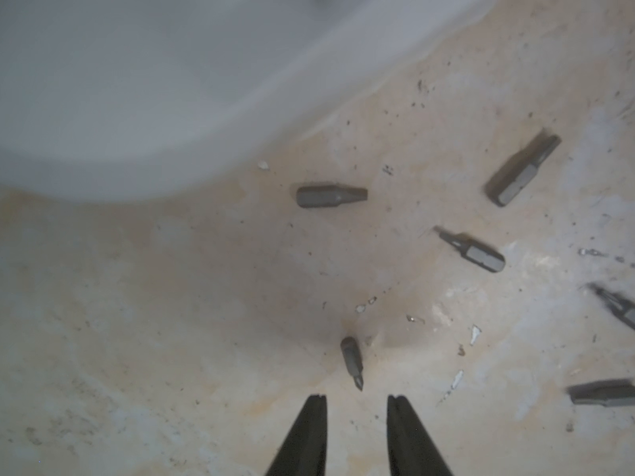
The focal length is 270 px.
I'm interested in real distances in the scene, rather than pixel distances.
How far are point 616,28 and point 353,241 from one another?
0.096 meters

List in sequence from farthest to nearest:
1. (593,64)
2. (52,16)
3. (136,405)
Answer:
(136,405) → (52,16) → (593,64)

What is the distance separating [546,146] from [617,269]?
0.051 meters

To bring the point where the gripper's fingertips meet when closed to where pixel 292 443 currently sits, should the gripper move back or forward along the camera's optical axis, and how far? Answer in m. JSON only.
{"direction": "back", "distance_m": 0.024}

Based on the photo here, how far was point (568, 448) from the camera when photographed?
10.5 centimetres

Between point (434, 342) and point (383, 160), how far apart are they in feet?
0.233

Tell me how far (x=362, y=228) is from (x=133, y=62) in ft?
0.303

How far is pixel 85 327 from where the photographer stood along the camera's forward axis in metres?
0.136

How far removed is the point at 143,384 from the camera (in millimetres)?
139

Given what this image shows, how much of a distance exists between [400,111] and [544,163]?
50 millimetres

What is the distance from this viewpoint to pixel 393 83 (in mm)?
84

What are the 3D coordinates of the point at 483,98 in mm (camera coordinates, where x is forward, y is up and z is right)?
(80, 41, 52)

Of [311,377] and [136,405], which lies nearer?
[311,377]

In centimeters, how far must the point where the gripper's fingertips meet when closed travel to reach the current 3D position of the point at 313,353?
2.6

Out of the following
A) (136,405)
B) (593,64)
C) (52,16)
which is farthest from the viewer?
(136,405)

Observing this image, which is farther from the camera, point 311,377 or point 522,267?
point 311,377

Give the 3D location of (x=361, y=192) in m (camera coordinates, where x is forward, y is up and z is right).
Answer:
(0.092, 0.015, 0.016)

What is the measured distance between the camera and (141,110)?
10.1 cm

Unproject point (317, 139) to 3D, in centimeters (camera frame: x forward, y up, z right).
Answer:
(9.3, 3.1, 0.1)

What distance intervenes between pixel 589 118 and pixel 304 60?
9.0cm

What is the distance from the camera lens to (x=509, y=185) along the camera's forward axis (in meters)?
0.081

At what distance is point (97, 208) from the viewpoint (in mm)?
117

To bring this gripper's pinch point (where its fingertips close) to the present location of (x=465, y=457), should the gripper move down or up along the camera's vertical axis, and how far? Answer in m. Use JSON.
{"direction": "down", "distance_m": 0.043}

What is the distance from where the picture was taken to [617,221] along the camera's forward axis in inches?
3.13

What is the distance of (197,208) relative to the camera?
0.356 feet

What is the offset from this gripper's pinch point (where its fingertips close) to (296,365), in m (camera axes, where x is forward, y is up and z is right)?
(0.026, 0.000, -0.019)

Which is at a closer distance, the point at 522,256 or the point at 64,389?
the point at 522,256
